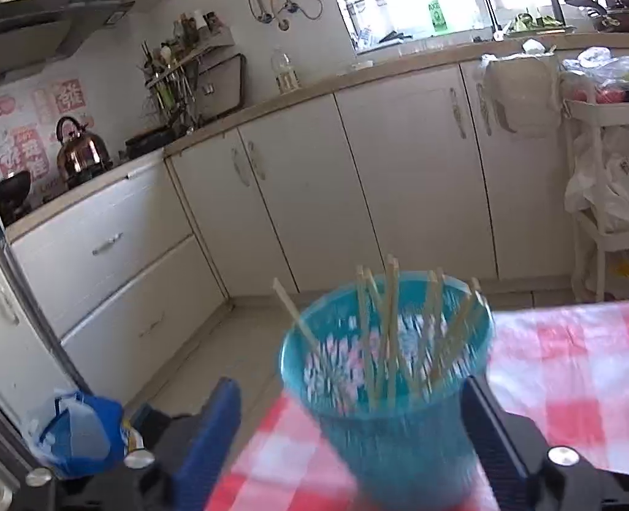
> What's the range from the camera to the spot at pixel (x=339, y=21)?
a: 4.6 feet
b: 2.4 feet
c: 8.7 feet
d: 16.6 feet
a
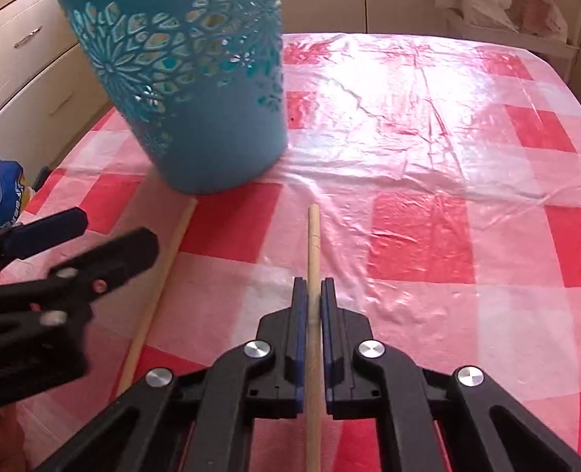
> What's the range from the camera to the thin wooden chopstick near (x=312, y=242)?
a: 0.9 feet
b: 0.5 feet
b
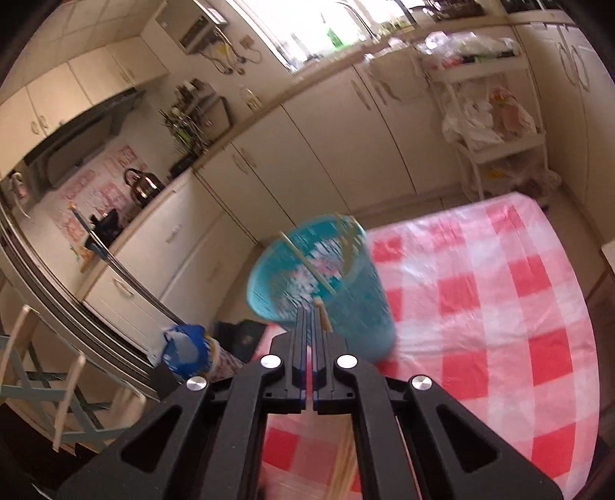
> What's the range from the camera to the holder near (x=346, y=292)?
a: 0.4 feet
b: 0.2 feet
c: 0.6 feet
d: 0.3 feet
c
